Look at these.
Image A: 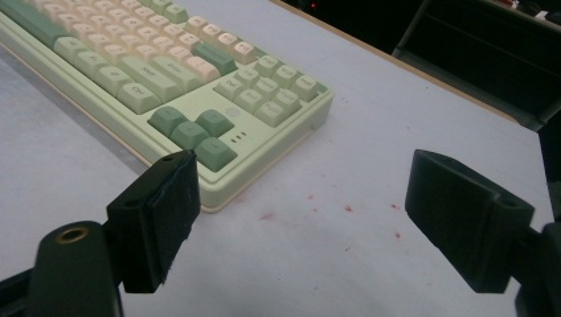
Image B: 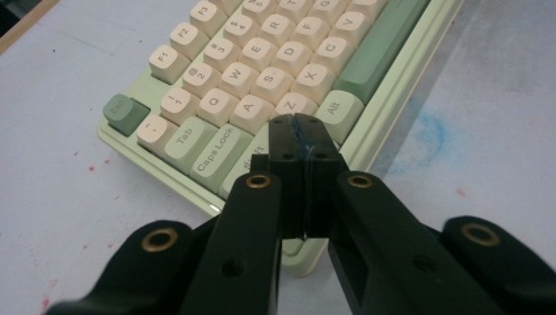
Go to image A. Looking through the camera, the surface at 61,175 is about 15.9 centimeters away.
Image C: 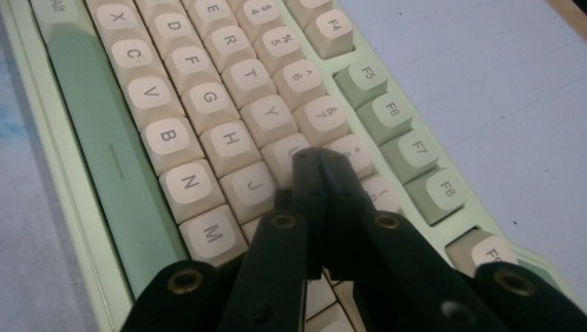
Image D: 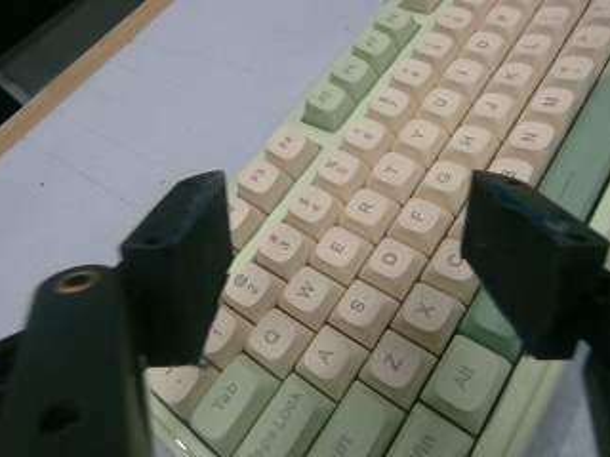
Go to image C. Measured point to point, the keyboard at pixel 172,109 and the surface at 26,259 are 7.3 centimeters apart.
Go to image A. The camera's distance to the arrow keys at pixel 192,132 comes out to 16.8 centimeters.
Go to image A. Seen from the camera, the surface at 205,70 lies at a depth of 21.7 centimeters.
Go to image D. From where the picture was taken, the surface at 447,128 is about 16.2 centimeters away.
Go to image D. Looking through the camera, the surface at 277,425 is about 12.2 centimeters away.
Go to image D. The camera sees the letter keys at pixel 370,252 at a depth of 14.6 centimeters.
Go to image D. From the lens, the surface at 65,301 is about 7.0 centimeters away.
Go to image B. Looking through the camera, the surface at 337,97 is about 12.9 centimeters away.
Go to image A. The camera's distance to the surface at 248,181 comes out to 18.2 centimeters.
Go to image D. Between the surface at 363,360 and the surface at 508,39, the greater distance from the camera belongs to the surface at 508,39.
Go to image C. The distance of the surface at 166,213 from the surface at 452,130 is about 16.4 centimeters.
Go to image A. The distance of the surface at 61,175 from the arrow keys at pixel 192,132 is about 7.5 centimeters.
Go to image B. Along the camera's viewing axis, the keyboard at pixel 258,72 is 15.1 centimeters out.
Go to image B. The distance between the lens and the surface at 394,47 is 13.7 centimeters.
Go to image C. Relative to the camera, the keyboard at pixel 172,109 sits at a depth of 11.0 centimeters.
